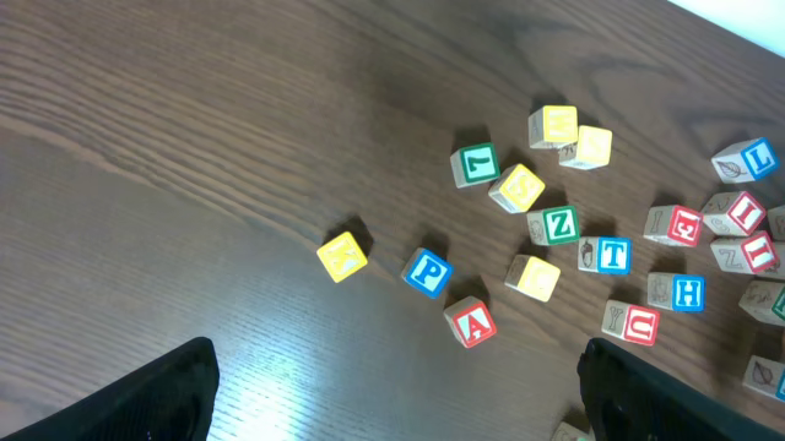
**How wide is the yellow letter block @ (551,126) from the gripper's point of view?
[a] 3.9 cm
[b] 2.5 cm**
[a]

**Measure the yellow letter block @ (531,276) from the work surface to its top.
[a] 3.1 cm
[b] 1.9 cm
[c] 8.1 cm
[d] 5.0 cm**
[a]

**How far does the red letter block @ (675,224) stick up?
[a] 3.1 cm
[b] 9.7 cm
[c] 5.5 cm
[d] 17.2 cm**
[a]

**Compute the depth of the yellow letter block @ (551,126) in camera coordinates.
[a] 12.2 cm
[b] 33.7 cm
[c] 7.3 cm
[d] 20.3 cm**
[b]

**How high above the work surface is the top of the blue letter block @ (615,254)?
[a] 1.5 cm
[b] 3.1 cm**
[b]

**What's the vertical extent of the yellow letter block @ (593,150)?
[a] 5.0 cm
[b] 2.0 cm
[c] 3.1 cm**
[c]

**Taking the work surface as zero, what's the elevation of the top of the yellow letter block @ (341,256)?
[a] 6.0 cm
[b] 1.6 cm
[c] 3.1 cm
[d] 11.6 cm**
[c]

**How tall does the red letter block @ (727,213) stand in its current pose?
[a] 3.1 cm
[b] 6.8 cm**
[a]

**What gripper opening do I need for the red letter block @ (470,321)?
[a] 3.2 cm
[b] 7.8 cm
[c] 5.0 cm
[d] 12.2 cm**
[a]

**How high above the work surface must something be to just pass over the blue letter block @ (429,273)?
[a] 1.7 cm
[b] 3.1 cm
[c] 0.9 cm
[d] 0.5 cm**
[b]

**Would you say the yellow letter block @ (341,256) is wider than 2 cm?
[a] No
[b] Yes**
[b]

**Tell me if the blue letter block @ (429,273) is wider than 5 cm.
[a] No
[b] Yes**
[a]

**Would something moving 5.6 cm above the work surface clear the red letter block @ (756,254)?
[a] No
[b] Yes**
[b]

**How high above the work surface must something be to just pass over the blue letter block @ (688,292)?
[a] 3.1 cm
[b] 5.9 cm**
[a]

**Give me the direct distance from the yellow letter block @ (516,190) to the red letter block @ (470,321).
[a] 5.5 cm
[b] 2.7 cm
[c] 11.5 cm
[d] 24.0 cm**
[c]

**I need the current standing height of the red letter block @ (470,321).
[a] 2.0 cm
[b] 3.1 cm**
[b]

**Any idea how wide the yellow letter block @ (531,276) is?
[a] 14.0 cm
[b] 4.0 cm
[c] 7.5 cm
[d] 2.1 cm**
[b]

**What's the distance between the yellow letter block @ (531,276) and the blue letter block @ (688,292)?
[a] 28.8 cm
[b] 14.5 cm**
[b]

